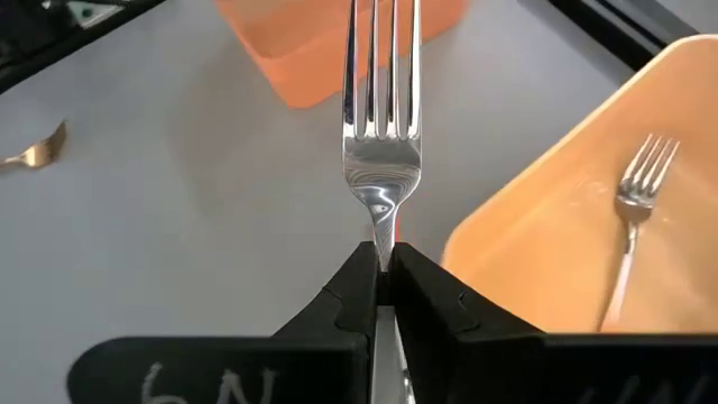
Input: Where along the depth axis is the silver-tined fork at pixel (383, 165), counting from the camera? Measure in millimeters. Roughly is fine.
Output: 112 millimetres.
Input: Tell me the distance from the viewpoint to the orange bin at pixel (527, 254). Measure in millimeters. Roughly is fine.
Output: 228 millimetres.
Input: What's the z-distance of the point at (220, 143) from the camera? Measure in millimeters. Roughly is fine.
Output: 279 millimetres.
Input: Compute the depth of the point at (64, 265) in camera coordinates. Measure in millimeters. Roughly is fine.
Output: 256 millimetres.
Input: camera to the point at (220, 208) distance pls
Measure in millimeters. Roughly is fine.
Output: 261 millimetres.
Input: Depth of the point at (589, 199) from the viewer? Measure in millimeters. Roughly is fine.
Output: 235 millimetres.
Input: Say whether the point at (515, 262) is located less than 100 millimetres from the camera that shot this.
Output: No.
Input: Tell me the distance from the camera to the point at (675, 135). Measure in millimeters. Roughly is fine.
Output: 225 millimetres.
